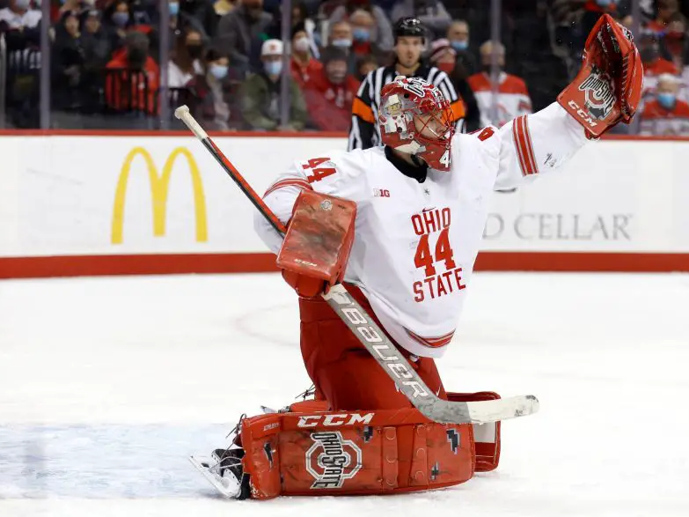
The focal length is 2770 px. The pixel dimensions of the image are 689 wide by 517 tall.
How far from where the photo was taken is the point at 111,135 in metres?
15.5

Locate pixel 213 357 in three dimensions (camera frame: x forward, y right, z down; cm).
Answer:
(1024, -48, 36)

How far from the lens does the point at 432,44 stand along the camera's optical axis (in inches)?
653

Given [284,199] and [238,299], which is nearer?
[284,199]

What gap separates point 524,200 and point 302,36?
1.65 m

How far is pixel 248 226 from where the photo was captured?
16.0 m

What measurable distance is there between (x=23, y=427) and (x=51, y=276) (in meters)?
7.69

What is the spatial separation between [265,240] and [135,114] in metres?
9.57

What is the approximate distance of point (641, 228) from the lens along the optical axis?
16.7 metres

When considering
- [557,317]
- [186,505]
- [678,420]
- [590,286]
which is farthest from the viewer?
[590,286]

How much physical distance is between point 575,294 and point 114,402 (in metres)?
6.30

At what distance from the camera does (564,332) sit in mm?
11618

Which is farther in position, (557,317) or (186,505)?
(557,317)

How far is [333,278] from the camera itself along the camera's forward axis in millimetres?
5664

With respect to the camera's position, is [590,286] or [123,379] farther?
[590,286]

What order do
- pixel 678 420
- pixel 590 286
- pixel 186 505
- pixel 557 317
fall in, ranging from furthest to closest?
pixel 590 286 → pixel 557 317 → pixel 678 420 → pixel 186 505

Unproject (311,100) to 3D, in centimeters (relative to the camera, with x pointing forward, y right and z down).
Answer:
(1638, -19, -93)

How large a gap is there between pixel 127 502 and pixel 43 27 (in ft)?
31.0

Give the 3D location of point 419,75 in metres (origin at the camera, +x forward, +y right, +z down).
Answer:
(11.72, 0.32, -0.77)

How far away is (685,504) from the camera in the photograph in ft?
19.8

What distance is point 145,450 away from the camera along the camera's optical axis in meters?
7.01

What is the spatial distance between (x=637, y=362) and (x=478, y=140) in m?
3.64

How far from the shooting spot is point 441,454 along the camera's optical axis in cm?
619
